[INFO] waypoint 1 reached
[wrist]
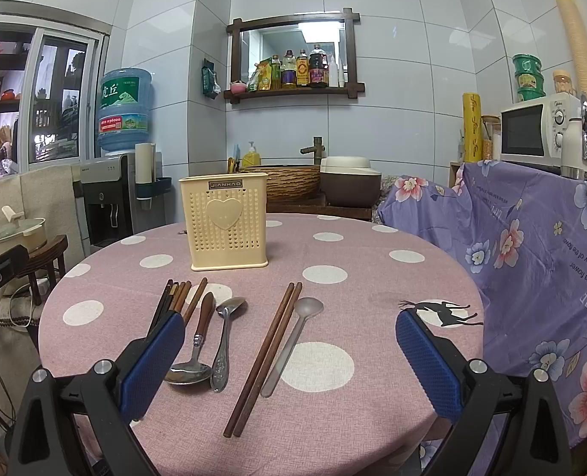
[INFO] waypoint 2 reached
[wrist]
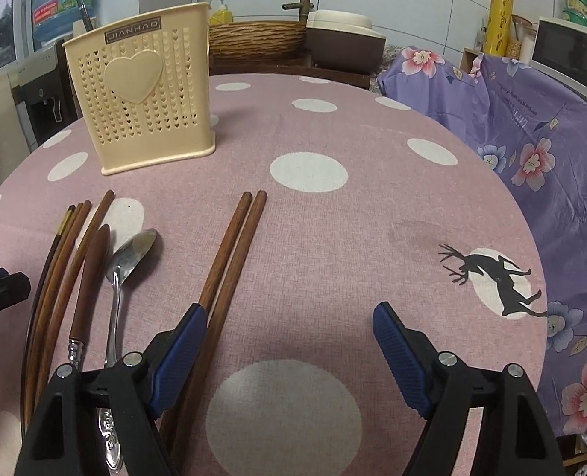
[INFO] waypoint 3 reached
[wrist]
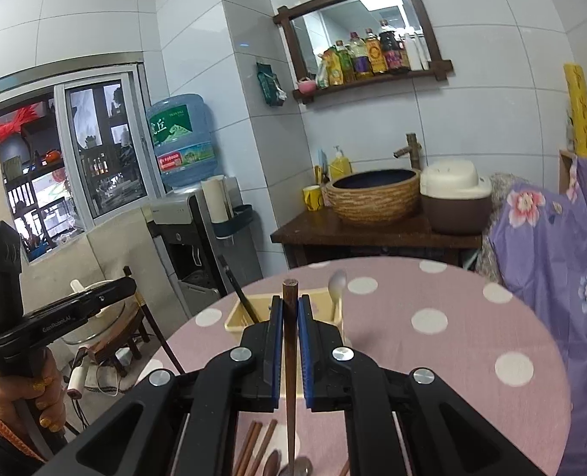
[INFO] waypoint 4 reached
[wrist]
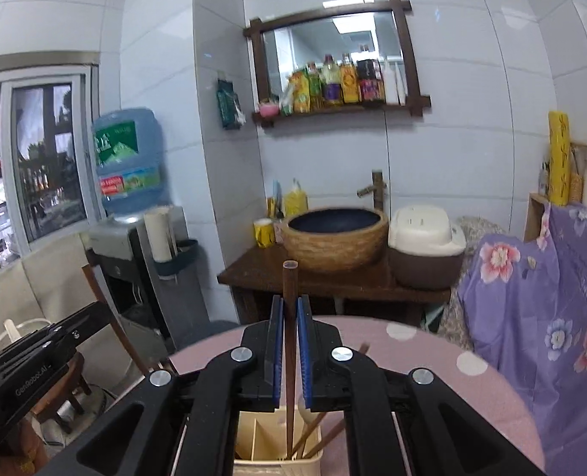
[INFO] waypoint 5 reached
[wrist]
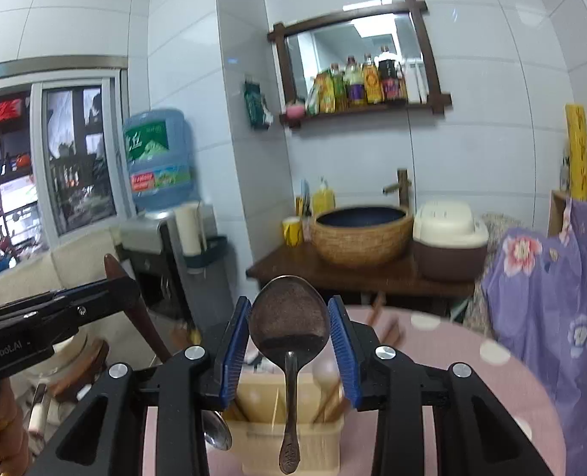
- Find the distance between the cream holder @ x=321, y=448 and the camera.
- 20.6 cm
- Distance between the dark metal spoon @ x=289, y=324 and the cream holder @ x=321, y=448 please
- 20.1 cm
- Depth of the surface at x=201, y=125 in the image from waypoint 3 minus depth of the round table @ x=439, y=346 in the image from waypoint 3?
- 61.8 cm
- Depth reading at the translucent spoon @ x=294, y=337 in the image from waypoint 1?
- 26.5 cm
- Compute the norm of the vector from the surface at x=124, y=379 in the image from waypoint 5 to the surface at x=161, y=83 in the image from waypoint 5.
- 131.9 cm
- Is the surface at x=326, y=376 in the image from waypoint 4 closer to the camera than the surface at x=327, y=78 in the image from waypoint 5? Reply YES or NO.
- YES
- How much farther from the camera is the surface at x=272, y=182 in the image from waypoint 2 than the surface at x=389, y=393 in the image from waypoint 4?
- 15.5 cm
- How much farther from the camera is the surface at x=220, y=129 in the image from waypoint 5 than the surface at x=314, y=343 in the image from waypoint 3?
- 82.2 cm
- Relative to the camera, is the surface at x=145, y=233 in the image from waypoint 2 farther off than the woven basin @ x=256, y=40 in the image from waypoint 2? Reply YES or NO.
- NO
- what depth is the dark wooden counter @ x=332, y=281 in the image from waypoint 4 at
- 80.0 cm
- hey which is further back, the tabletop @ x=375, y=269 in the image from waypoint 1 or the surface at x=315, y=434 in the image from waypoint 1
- the tabletop @ x=375, y=269 in the image from waypoint 1
